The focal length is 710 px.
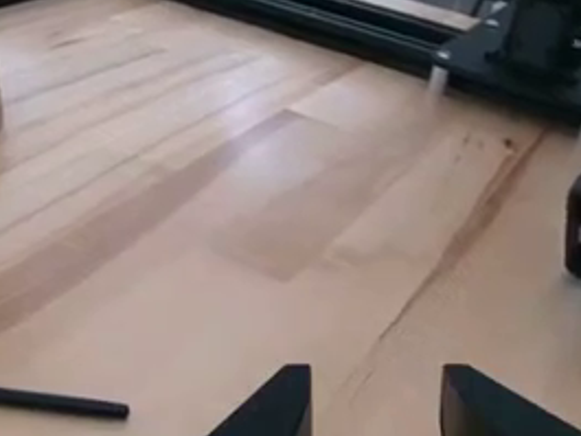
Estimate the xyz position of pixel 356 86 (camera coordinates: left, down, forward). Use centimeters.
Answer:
(-4.4, -8.7, 48.4)

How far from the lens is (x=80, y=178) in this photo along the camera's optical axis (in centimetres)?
34.6

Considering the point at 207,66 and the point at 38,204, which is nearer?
the point at 38,204

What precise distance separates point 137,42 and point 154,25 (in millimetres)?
40

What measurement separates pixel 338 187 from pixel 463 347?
0.402ft

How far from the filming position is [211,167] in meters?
0.37

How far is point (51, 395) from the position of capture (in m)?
0.23

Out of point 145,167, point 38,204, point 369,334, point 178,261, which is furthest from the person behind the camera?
point 145,167

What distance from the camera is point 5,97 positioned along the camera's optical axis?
412mm

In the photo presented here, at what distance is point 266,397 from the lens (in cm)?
9.1

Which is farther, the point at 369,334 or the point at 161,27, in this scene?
the point at 161,27

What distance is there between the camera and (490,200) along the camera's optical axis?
37.2cm

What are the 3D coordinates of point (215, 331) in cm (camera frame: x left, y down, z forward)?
(2.8, 4.3, 26.3)

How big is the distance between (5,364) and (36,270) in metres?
0.05

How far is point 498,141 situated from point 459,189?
75mm

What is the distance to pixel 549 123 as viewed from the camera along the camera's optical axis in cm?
46.6

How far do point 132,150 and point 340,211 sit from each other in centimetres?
11.5

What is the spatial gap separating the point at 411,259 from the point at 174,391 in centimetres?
13.0

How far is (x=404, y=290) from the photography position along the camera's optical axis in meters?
0.30

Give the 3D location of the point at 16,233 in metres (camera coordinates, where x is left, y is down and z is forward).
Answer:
(0.115, 0.007, 0.302)

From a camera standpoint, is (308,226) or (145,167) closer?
(308,226)

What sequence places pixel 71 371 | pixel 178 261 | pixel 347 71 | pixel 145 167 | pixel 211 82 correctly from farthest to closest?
pixel 347 71
pixel 211 82
pixel 145 167
pixel 178 261
pixel 71 371

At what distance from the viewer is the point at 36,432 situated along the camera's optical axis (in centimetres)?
21.5
